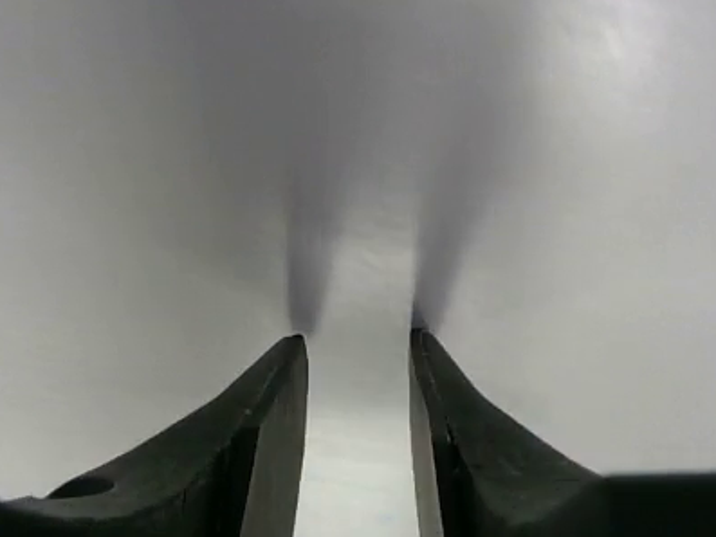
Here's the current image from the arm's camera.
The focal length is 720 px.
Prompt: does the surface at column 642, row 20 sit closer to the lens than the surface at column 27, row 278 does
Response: yes

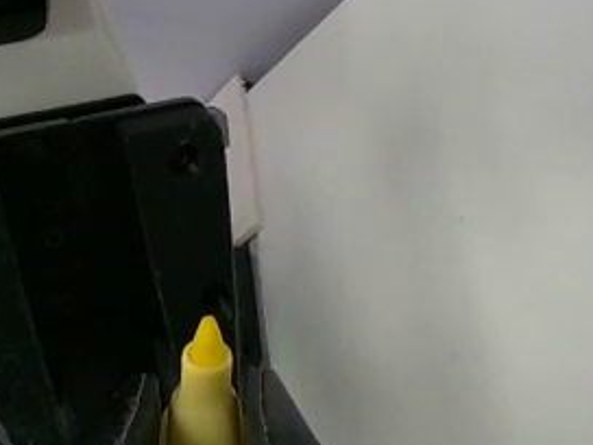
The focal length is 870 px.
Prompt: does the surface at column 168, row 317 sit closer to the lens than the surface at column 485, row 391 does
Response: yes

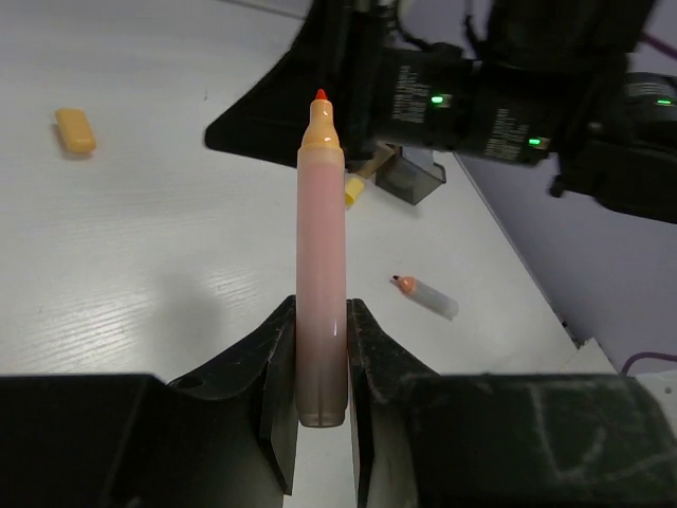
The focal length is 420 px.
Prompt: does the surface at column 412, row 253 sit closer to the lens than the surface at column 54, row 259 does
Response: no

